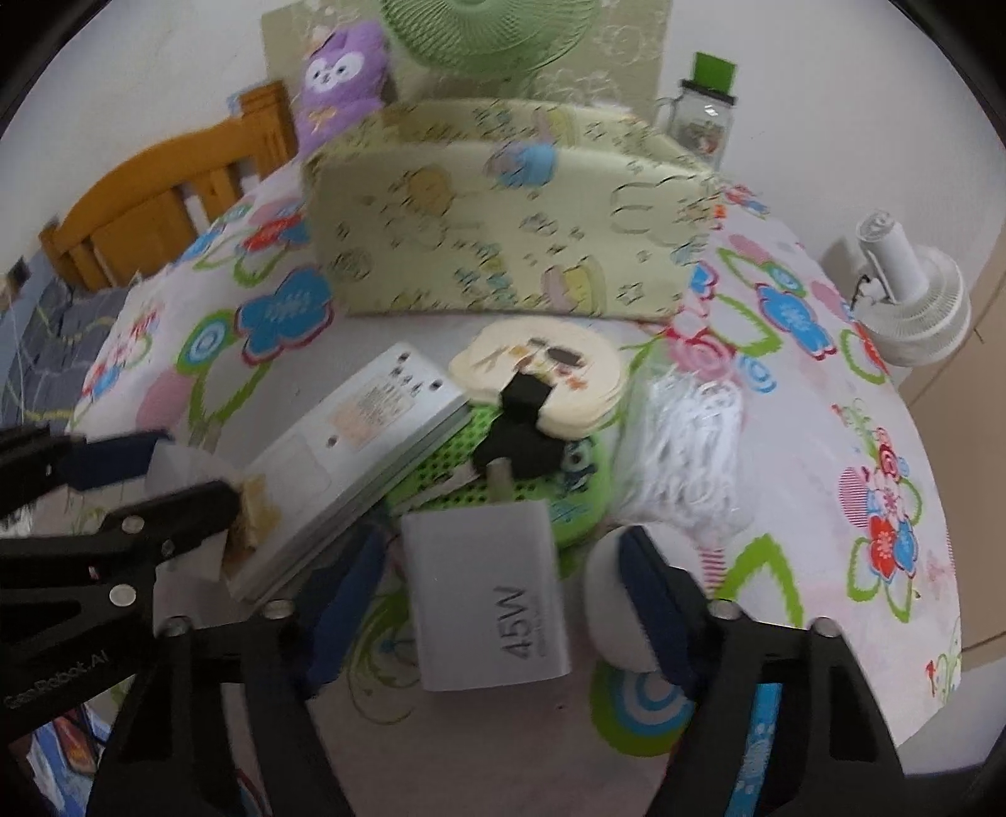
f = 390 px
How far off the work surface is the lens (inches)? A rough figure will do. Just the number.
6
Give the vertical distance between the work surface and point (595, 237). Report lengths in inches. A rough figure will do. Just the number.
2
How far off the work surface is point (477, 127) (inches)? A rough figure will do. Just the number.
3
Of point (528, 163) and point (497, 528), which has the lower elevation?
point (497, 528)
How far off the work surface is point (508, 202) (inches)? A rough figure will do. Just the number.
3
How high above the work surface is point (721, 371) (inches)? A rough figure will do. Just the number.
0
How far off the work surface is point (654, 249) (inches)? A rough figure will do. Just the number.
2
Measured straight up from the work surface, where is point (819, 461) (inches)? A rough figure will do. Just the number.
0
